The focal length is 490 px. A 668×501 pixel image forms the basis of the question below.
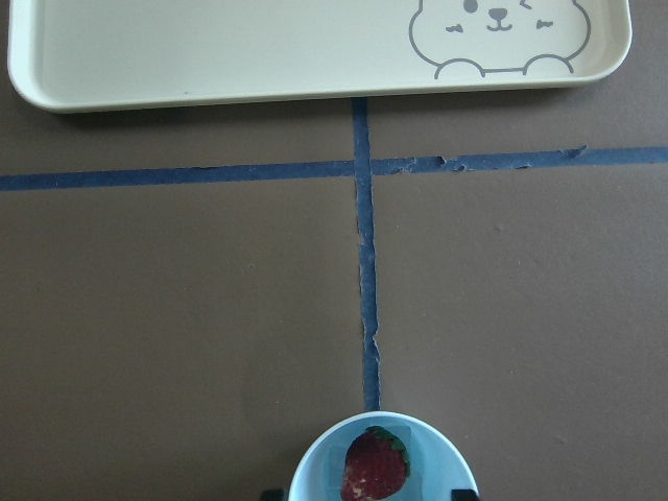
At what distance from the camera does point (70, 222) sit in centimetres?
29.6

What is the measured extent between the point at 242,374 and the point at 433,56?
0.225m

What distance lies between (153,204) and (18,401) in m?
0.140

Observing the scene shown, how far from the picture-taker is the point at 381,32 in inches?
11.97

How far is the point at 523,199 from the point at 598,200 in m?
0.045

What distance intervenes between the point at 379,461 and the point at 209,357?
0.113m

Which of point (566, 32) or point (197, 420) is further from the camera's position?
point (566, 32)

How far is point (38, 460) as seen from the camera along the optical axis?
281mm

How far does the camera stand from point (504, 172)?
0.294 meters

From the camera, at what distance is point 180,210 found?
0.296m

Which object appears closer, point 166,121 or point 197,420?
point 197,420

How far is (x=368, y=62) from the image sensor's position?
301 mm

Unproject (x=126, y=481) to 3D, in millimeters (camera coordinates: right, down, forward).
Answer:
(-119, 131, 278)

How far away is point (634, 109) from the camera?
11.68 inches

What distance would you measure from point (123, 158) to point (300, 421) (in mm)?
192

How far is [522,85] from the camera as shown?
0.290 meters

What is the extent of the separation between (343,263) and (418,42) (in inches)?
5.75

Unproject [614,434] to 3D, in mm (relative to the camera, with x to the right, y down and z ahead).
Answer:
(160, 104, 276)

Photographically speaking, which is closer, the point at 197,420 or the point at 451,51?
the point at 197,420

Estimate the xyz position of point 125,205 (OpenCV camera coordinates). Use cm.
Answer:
(-12.8, -3.0, 29.7)

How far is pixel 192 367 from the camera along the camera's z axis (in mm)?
285
